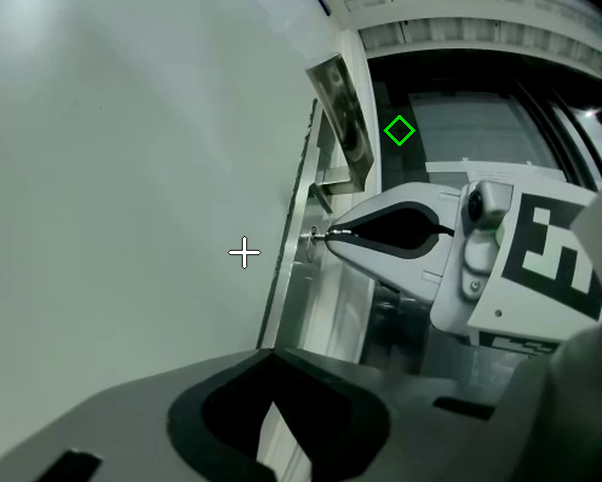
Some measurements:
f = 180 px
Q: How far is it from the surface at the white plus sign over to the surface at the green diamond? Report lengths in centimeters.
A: 92.4
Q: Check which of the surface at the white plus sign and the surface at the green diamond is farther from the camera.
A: surface at the green diamond
